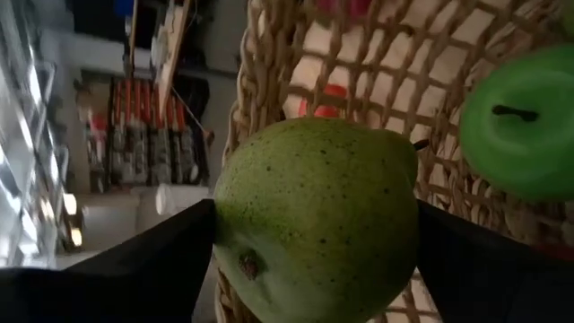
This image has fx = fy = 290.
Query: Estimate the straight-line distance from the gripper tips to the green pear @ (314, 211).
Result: I'd put it at 3.2 cm.
